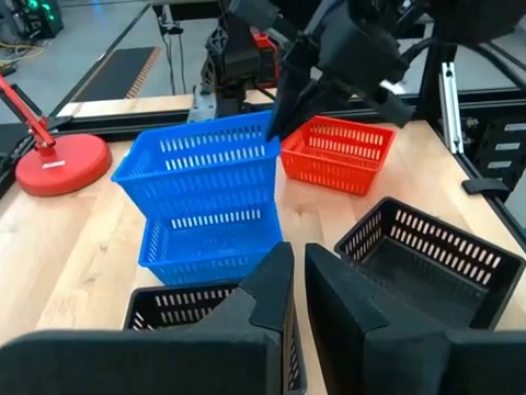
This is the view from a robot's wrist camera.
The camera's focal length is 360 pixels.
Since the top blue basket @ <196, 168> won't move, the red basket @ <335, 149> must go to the left in the image to meet it.
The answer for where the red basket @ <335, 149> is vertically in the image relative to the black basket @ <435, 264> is up.
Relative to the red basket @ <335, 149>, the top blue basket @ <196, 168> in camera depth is closer.
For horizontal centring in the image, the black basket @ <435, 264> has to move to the left.
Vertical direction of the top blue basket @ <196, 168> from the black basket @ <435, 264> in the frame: up
